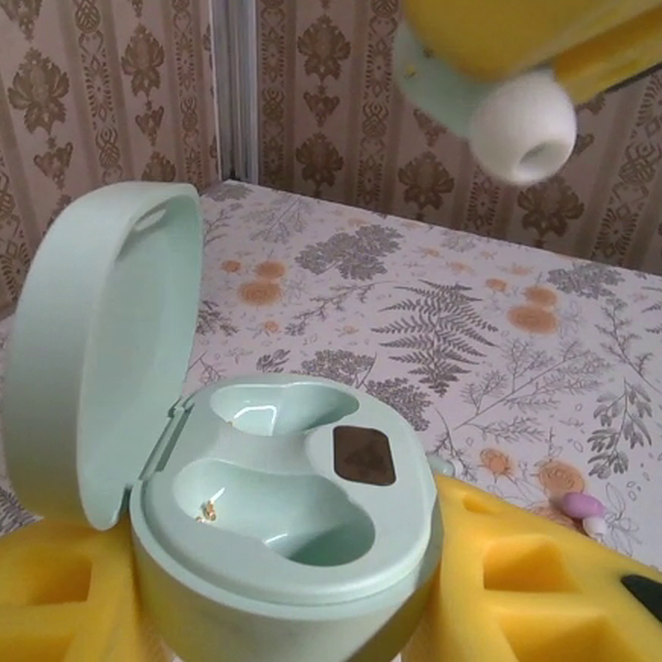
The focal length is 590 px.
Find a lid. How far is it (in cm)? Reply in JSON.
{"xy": [73, 362], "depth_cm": 5.3}
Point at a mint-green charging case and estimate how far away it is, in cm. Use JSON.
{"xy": [278, 494], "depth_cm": 7.7}
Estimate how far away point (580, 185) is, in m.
0.619
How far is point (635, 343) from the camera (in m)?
0.476
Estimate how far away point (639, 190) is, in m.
0.592
